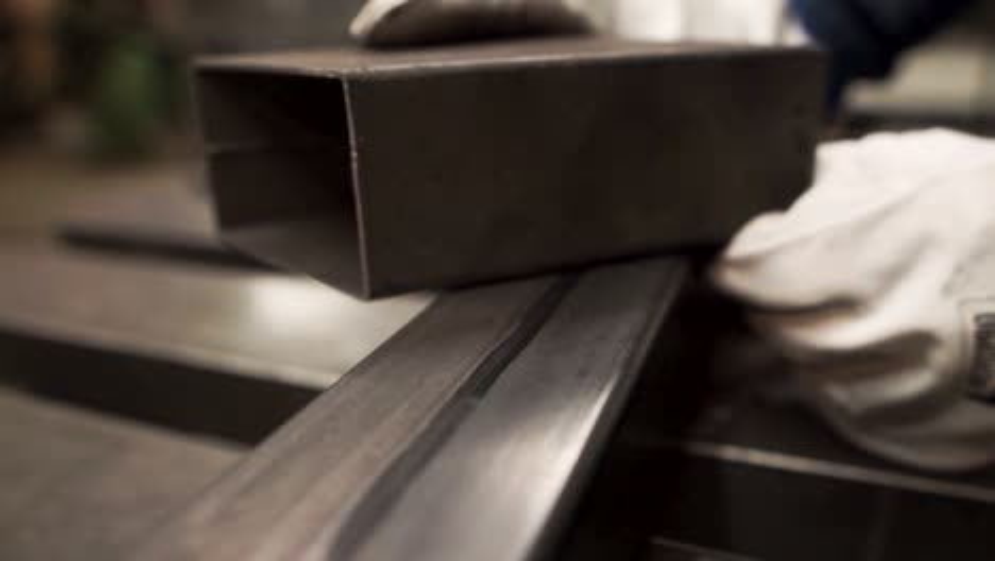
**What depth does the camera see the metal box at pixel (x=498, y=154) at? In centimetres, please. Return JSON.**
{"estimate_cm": 32.6}

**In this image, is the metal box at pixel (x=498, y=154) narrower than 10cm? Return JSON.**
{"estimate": true}

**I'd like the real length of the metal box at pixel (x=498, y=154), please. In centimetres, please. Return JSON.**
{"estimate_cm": 20.0}

